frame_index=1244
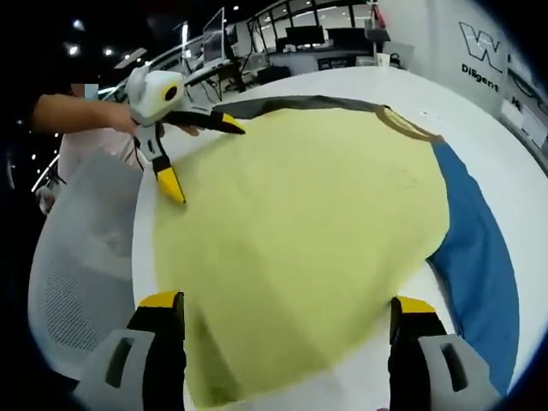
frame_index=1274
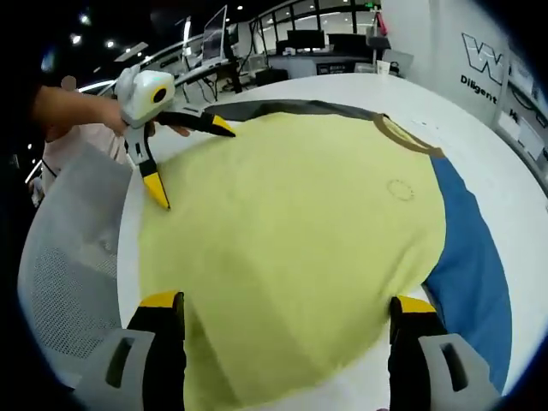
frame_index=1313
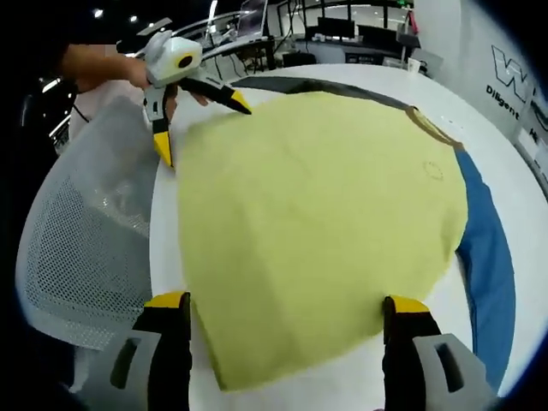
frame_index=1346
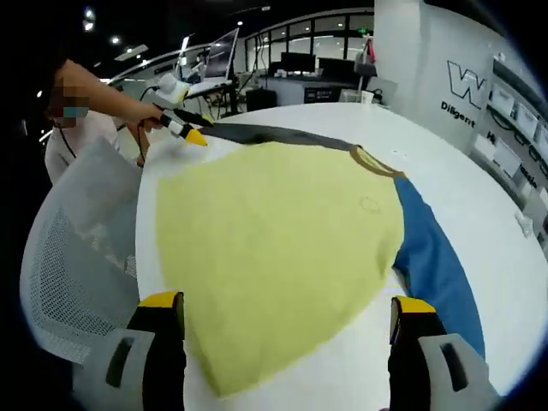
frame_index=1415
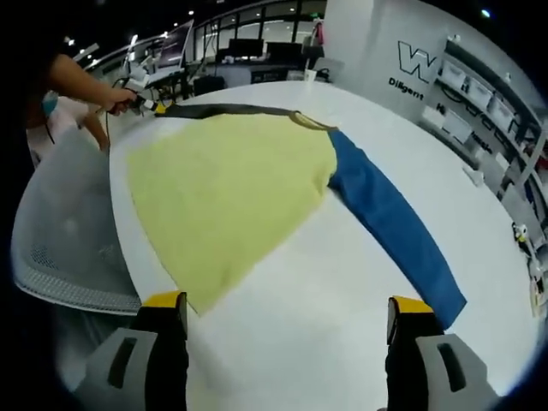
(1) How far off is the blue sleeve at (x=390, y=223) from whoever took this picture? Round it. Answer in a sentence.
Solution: Relative to the camera, the blue sleeve at (x=390, y=223) sits at a depth of 23 cm.
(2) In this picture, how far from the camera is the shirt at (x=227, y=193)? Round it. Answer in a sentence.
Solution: Seen from the camera, the shirt at (x=227, y=193) lies at a depth of 23 cm.
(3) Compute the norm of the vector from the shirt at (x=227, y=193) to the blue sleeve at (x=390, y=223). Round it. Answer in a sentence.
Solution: The direct distance between the shirt at (x=227, y=193) and the blue sleeve at (x=390, y=223) works out to 23 cm.
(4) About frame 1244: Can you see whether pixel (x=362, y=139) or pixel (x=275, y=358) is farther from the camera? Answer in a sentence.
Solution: Comparing pixel (x=362, y=139) with pixel (x=275, y=358), the object at greater depth is pixel (x=362, y=139).
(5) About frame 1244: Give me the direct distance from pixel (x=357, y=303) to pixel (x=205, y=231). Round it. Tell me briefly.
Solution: Straight-line distance, pixel (x=357, y=303) to pixel (x=205, y=231): 16 cm.
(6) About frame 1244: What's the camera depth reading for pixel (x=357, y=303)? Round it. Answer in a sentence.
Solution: Pixel (x=357, y=303) sits 11 cm from the camera.
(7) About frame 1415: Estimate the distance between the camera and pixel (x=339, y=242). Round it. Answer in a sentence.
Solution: By my estimate, pixel (x=339, y=242) is 21 cm from the camera.
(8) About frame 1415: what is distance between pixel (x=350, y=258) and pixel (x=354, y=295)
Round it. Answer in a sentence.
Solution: The 3D distance between pixel (x=350, y=258) and pixel (x=354, y=295) comes to 4 cm.
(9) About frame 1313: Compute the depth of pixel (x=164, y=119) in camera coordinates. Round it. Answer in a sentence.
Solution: The camera sees pixel (x=164, y=119) at a depth of 18 cm.
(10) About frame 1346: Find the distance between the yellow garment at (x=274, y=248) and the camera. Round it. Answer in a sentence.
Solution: The yellow garment at (x=274, y=248) has a depth from the camera of 21 cm.
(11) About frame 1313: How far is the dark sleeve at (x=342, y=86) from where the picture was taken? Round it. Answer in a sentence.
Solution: Looking through the camera, the dark sleeve at (x=342, y=86) is about 32 cm away.
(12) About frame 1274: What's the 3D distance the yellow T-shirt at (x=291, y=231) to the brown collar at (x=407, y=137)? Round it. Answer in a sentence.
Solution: The vector from the yellow T-shirt at (x=291, y=231) to the brown collar at (x=407, y=137) has a length of 24 cm.
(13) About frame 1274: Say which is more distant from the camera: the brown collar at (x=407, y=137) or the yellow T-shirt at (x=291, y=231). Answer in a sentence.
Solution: Of the brown collar at (x=407, y=137) and the yellow T-shirt at (x=291, y=231), the one sitting further away is the brown collar.
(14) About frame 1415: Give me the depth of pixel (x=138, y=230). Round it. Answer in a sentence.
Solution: The distance from the camera to pixel (x=138, y=230) is 18 cm.
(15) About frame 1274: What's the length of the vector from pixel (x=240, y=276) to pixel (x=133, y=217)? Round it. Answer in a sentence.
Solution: Pixel (x=240, y=276) and pixel (x=133, y=217) are 21 cm apart.
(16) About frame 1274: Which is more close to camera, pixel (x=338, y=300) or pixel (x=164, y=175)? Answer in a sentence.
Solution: Comparing pixel (x=338, y=300) with pixel (x=164, y=175), the nearer to the camera is pixel (x=338, y=300).
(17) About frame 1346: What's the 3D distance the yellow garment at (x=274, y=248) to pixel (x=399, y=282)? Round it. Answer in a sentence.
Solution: The estimated distance from pixel (x=399, y=282) to the yellow garment at (x=274, y=248) is 16 cm.
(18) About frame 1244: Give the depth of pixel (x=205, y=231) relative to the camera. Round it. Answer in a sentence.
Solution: From where the picture was taken, pixel (x=205, y=231) is about 18 cm away.
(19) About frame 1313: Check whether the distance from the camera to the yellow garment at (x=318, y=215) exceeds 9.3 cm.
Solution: Yes.
